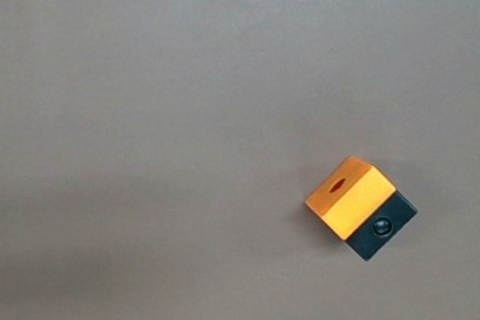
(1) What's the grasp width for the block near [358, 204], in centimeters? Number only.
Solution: 8.6
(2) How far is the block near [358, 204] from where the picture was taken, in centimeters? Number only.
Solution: 58.5
